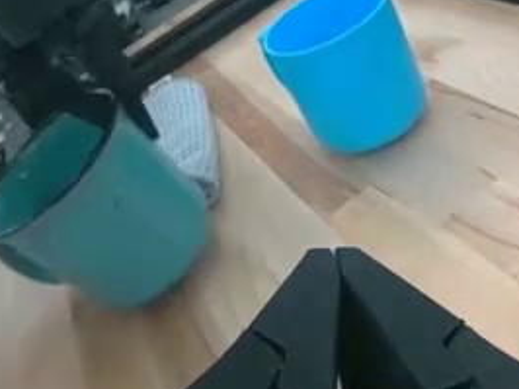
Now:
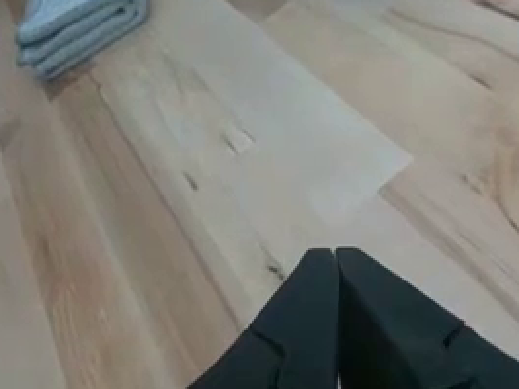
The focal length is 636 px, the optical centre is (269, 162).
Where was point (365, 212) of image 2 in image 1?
out of view
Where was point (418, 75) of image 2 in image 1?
[481, 285]
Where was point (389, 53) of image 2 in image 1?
[451, 260]
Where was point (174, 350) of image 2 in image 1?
out of view
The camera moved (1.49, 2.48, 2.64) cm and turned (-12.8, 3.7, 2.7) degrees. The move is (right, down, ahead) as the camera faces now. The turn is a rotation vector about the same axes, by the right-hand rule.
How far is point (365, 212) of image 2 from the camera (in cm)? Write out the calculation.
In image 1: out of view, so can't triangulate
Estimated depth ≈ 25.9 cm
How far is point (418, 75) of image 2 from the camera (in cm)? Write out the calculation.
In image 1: (481, 285)
Lens distortion: small
Corrected for the turn = (481, 285) rotated by (12.8, -3.7, -2.7) degrees = (435, 132)
Shift in y = 132 - 75 = 57 px
Pixels from centre = 132 - 162 = -30 px
Depth = (focal length · move down - pixels from centre · move ahead) / shift = (636 · 2.48 - (-30) · 2.64) / 57 = (1577.28 - (-79.2)) / 57 = 1656.48 / 57 = 29.1 cm
